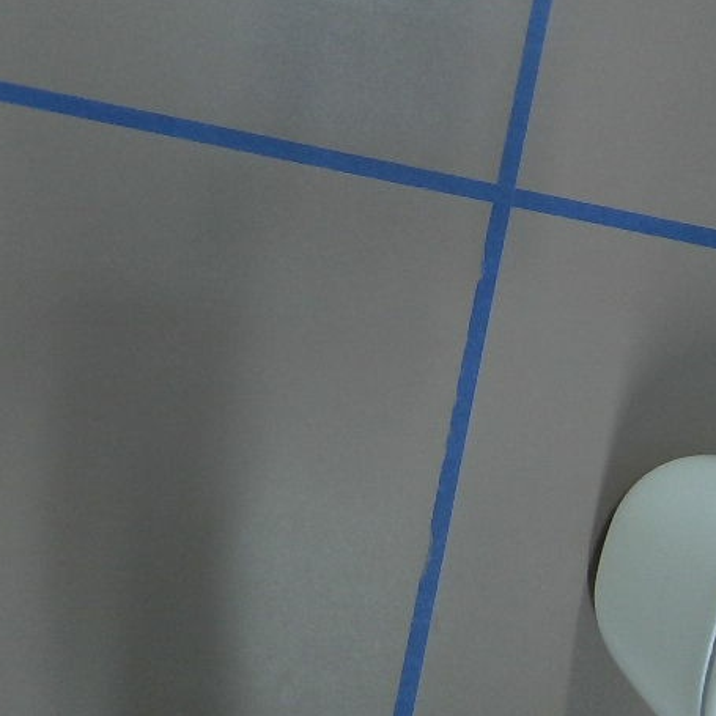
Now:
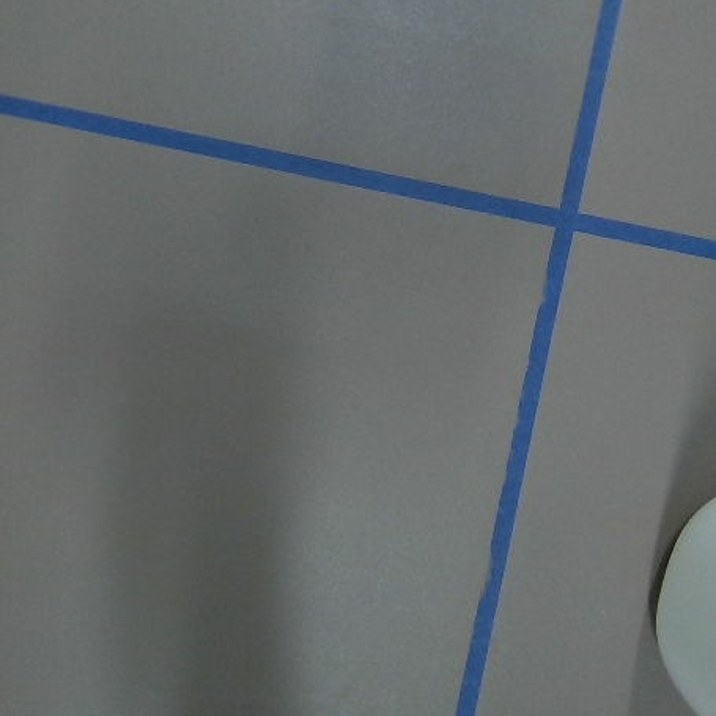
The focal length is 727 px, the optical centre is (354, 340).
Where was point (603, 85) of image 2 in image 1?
[540, 59]
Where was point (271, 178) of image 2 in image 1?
[203, 152]
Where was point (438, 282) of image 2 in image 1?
[376, 259]
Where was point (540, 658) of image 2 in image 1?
[481, 634]
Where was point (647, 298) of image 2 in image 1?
[584, 273]
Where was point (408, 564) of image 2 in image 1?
[348, 544]
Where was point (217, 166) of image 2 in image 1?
[147, 139]
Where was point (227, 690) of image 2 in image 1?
[165, 677]
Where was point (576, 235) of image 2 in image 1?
[514, 210]
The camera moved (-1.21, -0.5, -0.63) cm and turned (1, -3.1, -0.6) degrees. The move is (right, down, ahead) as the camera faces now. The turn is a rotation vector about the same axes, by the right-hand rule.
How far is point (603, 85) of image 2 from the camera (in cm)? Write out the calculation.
Match in image 1: (540, 59)
Lens distortion: small
Corrected for the turn = (540, 59) rotated by (-1, 3.1, 0.6) degrees = (584, 71)
Shift in x = 584 - 603 = -19 px
Pixels from centre = 584 - 354 = 230 px
Depth = (focal length * move right - pixels from centre * move ahead) / shift = (727 * (-1.21) - 230 * (-0.63)) / (-19) = (-879.67 - (-144.9)) / (-19) = -734.77 / (-19) = 38.7 cm
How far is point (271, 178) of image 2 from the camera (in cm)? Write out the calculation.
Match in image 1: (203, 152)
Lens distortion: small
Corrected for the turn = (203, 152) rotated by (-1, 3.1, 0.6) degrees = (246, 166)
Shift in x = 246 - 271 = -25 px
Pixels from centre = 246 - 354 = -108 px
Depth = (focal length * move right - pixels from centre * move ahead) / shift = (727 * (-1.21) - (-108) * (-0.63)) / (-25) = (-879.67 - 68.04) / (-25) = -947.71 / (-25) = 37.9 cm
